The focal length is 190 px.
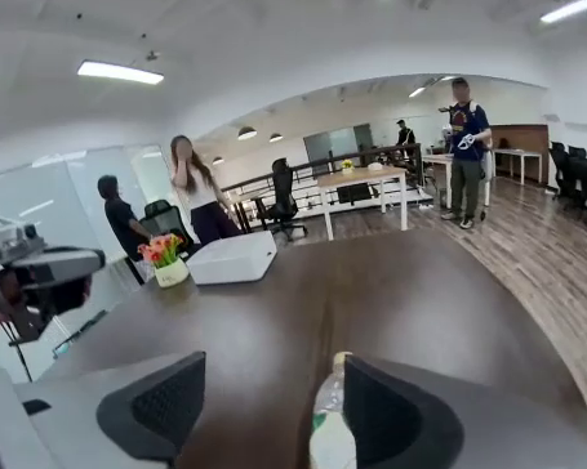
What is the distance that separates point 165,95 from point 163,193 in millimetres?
1954

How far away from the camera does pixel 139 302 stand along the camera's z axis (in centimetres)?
54.2

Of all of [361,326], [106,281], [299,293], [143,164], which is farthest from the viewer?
[143,164]

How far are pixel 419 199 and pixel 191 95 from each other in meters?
4.580

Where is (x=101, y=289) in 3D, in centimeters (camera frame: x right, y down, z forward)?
(-264.6, 68.4, 187.2)

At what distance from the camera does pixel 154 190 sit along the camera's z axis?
3142mm

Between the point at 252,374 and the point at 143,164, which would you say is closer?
the point at 252,374

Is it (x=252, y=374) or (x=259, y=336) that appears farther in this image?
(x=259, y=336)

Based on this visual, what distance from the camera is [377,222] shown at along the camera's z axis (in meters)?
2.711

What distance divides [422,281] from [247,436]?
40.1cm

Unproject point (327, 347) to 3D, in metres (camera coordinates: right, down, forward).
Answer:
(0.055, 0.171, 0.269)

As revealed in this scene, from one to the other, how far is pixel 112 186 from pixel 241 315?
6.988ft

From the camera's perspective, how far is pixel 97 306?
1.750m

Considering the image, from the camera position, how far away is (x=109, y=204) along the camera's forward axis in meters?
1.449

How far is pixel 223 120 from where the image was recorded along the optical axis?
327.9 cm

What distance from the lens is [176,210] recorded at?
216.3 centimetres

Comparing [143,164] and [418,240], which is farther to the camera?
[143,164]

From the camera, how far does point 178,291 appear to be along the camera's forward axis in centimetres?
56.1

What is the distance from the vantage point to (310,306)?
371mm

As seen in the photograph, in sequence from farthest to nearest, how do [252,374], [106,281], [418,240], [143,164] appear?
[143,164]
[106,281]
[418,240]
[252,374]

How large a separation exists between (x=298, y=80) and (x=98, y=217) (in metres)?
3.769

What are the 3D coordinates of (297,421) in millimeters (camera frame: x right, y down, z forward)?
(11, 213, 164)

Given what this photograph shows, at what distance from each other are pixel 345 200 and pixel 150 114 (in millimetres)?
4256
